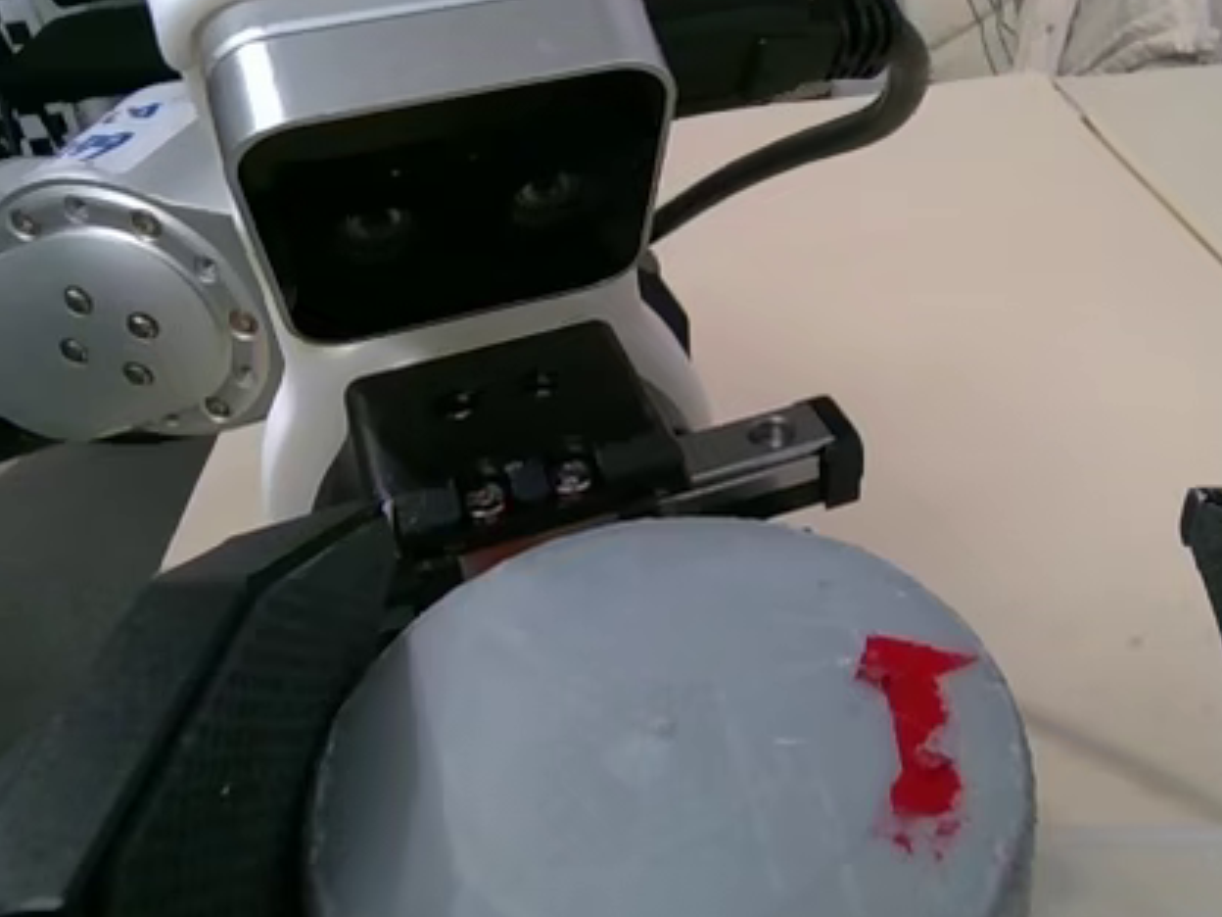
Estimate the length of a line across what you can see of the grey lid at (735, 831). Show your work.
Real size ≈ 4.5 cm
Endpoints: (309, 831), (1032, 831)
Size in pixels = 1032 − 309 = 723 px
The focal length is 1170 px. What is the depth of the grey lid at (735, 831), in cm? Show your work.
Distance from the camera = focal length × real size ÷ size in pixels = 1170 × 4.5 ÷ 723 = 7.3 cm
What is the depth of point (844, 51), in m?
0.141
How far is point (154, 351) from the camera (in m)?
0.217
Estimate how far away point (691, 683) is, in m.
0.081
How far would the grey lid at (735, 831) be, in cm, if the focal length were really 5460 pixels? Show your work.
Distance from the camera = focal length × real size ÷ size in pixels = 5460 × 4.5 ÷ 723 = 34.0 cm
